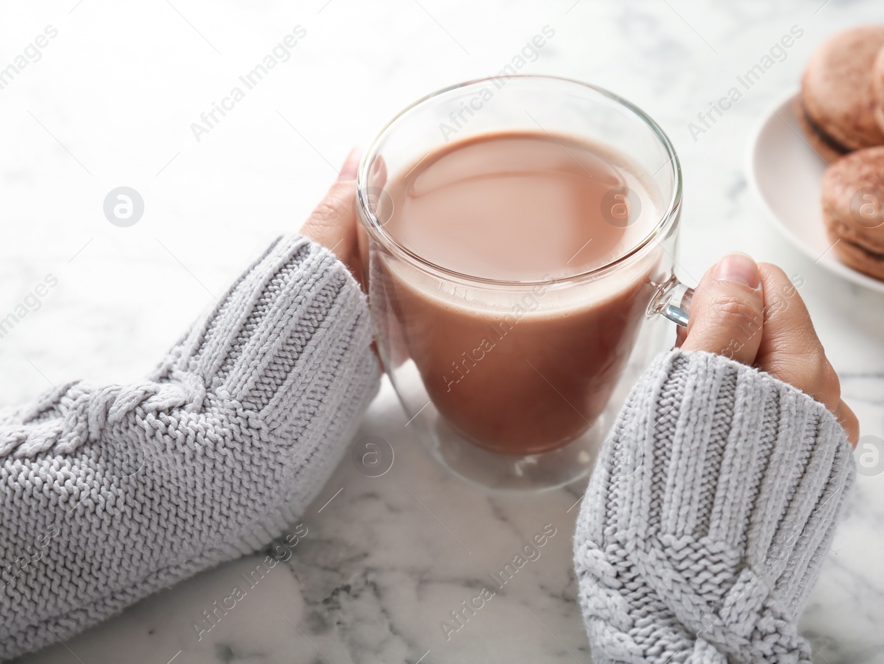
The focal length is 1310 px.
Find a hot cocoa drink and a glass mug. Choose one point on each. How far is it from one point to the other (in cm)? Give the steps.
Hot cocoa drink: at (525, 269), depth ≈ 33.4 cm
Glass mug: at (521, 333), depth ≈ 33.2 cm
Offset across the image ≈ 1.6 cm
Depth offset = 33.4 - 33.2 = 0.2 cm
Total distance = √(offset across the image² + depth offset²) = √(1.6² + 0.2²) = 1.6 cm
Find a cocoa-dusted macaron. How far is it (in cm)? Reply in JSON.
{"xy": [843, 93], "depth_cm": 44.2}
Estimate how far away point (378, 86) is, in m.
0.498
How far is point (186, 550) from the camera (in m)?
0.332
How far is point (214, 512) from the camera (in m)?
0.331
